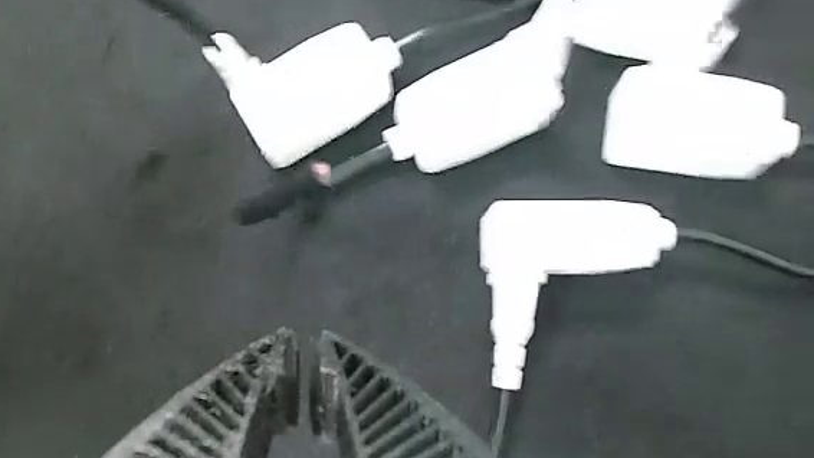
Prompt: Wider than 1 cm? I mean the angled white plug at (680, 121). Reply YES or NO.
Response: YES

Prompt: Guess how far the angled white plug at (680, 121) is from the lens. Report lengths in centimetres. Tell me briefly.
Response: Depth: 20.9 cm.

